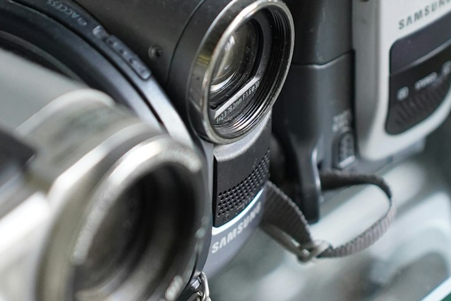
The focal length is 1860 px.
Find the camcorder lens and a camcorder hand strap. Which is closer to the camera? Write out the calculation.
Camcorder lens: at (136, 256), depth ≈ 42.8 cm
Camcorder hand strap: at (300, 230), depth ≈ 50.7 cm
Comparison: 42.8 < 50.7
Answer: camcorder lens
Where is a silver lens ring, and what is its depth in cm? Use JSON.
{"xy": [133, 256], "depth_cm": 42.8}
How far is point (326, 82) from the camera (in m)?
0.492
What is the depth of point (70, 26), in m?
0.445
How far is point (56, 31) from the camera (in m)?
0.443
